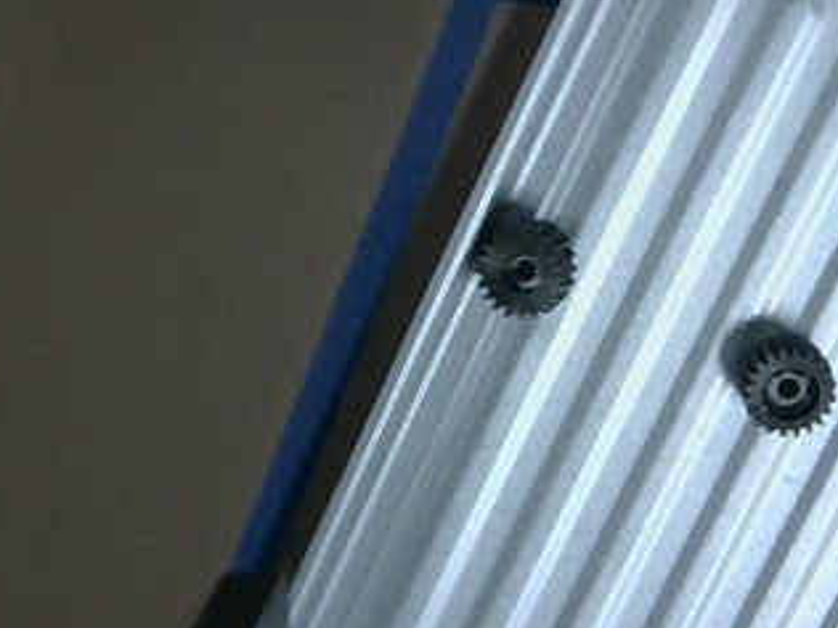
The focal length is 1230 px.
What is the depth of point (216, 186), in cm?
28.6
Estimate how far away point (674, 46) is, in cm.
28.1
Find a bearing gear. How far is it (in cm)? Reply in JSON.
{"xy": [521, 261], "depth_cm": 28.0}
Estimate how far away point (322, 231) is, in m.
0.29
